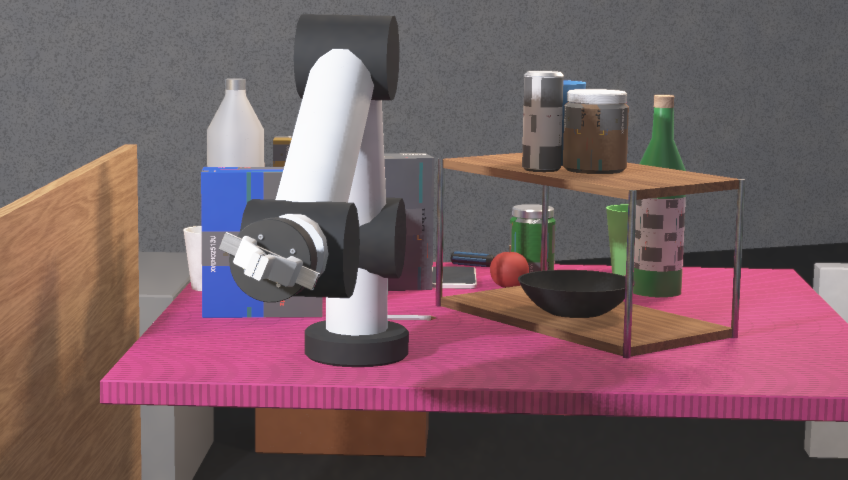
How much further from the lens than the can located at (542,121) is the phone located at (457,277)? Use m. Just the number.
0.36

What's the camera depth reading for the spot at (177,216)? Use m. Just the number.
5.77

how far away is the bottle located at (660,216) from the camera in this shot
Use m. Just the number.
2.47

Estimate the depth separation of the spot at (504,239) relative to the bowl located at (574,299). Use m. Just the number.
4.04

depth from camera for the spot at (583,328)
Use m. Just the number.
2.22

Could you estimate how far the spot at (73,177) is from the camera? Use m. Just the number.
2.34

